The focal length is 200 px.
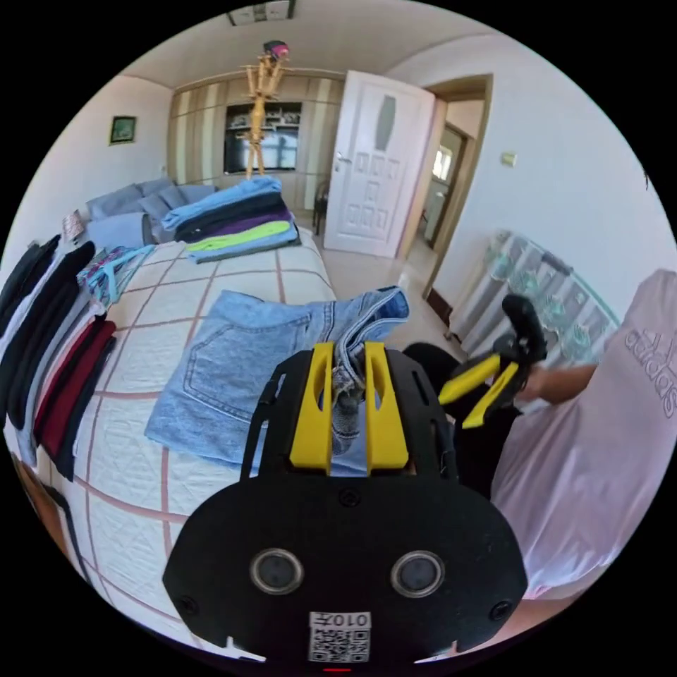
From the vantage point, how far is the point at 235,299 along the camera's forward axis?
45.2 cm

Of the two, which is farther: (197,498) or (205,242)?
(205,242)

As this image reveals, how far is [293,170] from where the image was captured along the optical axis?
3.076 metres

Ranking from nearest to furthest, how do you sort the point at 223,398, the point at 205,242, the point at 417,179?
1. the point at 223,398
2. the point at 205,242
3. the point at 417,179

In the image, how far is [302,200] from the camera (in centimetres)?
358.5

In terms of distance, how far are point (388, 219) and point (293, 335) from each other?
8.612 ft

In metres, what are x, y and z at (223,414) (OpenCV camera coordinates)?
(-0.178, 0.105, 0.262)

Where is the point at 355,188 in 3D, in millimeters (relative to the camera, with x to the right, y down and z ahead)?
(189, -1910, 1957)

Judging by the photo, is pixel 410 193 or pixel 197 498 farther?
pixel 410 193

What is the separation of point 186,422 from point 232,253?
0.644 m

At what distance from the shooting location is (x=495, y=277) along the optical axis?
108.2 centimetres

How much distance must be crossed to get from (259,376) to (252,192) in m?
0.646

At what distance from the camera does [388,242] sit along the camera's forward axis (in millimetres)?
2534

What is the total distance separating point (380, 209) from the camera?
2183 millimetres

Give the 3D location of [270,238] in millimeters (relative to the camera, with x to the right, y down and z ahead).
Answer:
(-259, -400, 652)

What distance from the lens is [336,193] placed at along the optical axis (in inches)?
77.84

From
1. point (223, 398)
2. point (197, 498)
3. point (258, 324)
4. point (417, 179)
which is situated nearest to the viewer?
point (197, 498)

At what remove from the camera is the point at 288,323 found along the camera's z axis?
1.357ft

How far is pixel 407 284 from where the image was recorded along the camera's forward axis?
2201 millimetres

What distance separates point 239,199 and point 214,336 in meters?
0.521

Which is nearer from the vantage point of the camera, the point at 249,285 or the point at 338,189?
the point at 249,285

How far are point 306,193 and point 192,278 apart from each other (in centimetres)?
425.3

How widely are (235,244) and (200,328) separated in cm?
40.7
